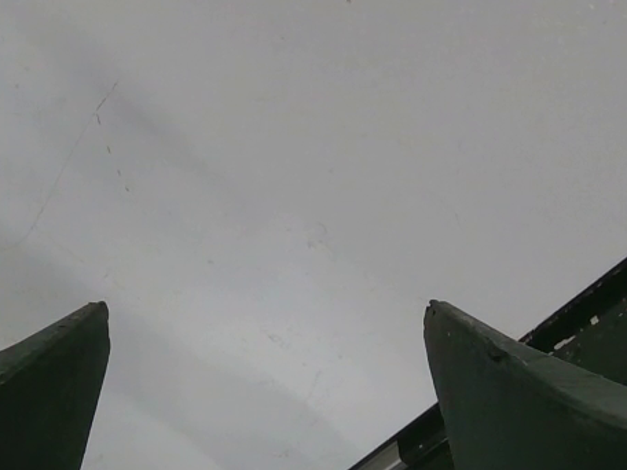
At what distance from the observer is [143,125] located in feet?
1.062

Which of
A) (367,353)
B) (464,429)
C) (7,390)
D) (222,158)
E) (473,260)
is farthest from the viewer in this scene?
(367,353)

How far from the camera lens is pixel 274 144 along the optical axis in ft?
1.077

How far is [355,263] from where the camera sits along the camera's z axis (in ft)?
1.174

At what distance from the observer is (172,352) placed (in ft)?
1.271

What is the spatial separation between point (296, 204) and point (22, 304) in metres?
0.215

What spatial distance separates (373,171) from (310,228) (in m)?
0.054

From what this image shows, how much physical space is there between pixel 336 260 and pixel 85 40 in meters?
0.203

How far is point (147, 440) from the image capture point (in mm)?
421

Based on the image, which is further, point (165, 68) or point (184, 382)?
point (184, 382)

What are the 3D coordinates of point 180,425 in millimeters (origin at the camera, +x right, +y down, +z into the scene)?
(-105, 151, 414)

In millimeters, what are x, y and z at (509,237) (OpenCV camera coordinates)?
(123, 2, 349)

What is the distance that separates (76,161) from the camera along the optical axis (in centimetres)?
33.3

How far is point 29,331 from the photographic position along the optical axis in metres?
0.383

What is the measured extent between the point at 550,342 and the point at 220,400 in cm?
24.1

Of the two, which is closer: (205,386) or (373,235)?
(373,235)

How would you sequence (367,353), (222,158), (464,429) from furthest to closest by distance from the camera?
(367,353) → (222,158) → (464,429)

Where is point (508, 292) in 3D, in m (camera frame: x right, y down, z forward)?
(0.128, 0.038, 0.364)

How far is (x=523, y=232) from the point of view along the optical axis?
348 millimetres

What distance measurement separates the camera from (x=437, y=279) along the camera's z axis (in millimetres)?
362

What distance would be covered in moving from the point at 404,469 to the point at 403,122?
0.269 metres

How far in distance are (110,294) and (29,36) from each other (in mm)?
174
